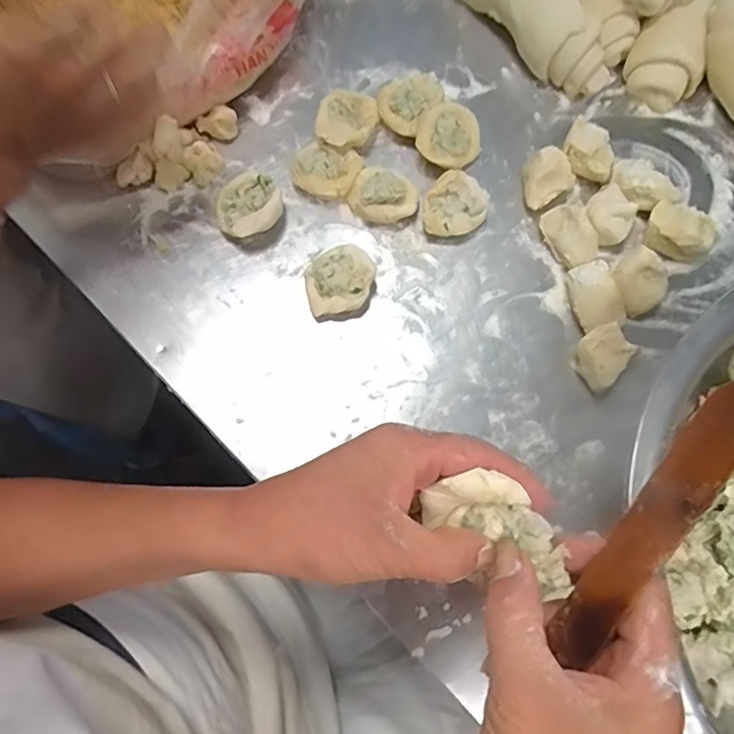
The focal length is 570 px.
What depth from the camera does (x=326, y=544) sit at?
25.8 cm

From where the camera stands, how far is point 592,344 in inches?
16.65

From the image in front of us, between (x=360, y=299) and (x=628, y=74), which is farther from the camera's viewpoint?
(x=628, y=74)

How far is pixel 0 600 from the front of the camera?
0.298 metres

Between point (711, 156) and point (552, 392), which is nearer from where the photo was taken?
point (552, 392)

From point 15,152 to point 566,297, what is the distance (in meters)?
0.401

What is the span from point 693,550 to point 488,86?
1.325 feet

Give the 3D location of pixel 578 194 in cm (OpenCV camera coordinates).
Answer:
(17.9, -14.6, 48.5)

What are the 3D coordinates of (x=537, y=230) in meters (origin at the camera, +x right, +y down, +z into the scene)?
(0.139, -0.112, 0.468)

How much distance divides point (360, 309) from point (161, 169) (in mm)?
202

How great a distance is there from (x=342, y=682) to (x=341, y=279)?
1.223 feet

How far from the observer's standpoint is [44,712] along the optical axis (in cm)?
23.9

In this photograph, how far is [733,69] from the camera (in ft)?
1.537

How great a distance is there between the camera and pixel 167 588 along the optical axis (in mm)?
449

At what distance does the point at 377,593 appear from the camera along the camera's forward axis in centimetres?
40.1

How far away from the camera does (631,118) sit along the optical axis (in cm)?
49.9

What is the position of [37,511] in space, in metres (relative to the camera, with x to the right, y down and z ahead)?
(-0.174, 0.076, 0.302)

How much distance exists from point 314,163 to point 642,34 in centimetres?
30.1

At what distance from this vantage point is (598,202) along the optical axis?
446mm

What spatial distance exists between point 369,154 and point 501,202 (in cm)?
11.9

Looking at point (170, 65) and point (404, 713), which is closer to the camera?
point (170, 65)
